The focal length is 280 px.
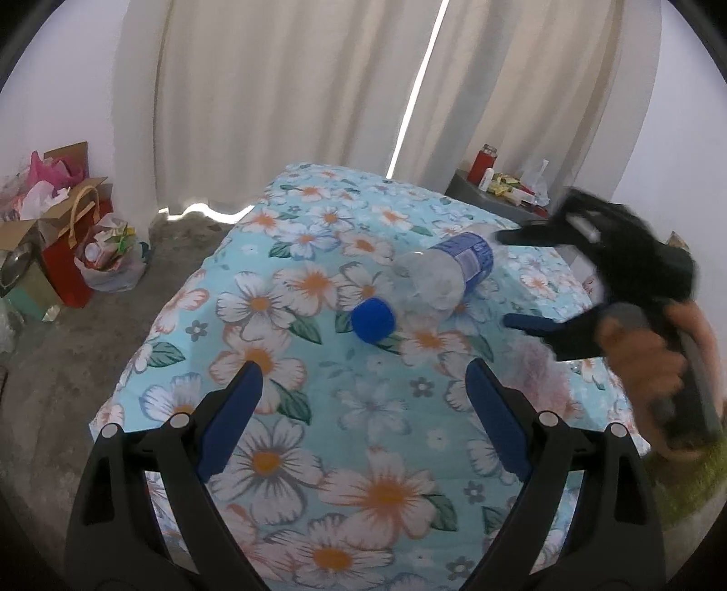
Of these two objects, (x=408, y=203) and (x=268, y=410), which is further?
(x=408, y=203)

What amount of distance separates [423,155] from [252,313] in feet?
3.628

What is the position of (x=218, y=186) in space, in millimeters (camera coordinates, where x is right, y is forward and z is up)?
(-673, 1106, 476)

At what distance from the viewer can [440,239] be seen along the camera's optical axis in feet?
1.284

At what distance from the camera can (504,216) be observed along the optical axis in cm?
104.2

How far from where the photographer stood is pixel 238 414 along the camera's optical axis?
0.089 metres

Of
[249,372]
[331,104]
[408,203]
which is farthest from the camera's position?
[331,104]

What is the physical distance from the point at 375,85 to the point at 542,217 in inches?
36.16

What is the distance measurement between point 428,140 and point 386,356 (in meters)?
1.090

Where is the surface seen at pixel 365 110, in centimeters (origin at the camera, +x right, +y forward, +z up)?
(0.2, 94.2, 70.5)

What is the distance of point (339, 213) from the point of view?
1.219 ft

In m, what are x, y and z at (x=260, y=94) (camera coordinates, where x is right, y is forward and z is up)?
(-0.415, 0.858, 0.777)

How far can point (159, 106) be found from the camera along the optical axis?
0.753 meters

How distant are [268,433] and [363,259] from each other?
0.672 ft

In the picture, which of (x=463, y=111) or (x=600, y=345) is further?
(x=463, y=111)

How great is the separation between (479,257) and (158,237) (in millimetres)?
1277

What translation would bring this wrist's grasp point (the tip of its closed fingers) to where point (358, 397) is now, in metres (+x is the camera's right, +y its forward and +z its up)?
(-0.004, 0.057, -0.041)

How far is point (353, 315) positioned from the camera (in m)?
0.215

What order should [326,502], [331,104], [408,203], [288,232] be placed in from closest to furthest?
[326,502] → [288,232] → [408,203] → [331,104]

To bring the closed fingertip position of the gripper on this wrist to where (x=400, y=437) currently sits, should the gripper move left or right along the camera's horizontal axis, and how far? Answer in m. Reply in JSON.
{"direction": "right", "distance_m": 0.024}

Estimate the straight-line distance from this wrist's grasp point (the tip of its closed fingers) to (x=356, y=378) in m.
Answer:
0.074

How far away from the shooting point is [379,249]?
32.8cm

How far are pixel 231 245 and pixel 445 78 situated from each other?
1076 mm

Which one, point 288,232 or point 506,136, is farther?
point 506,136

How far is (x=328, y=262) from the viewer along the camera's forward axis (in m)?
0.285

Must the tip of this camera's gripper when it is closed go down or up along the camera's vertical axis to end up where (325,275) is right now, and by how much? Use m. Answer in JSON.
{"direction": "up", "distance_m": 0.048}

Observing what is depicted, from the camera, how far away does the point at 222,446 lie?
7.3cm
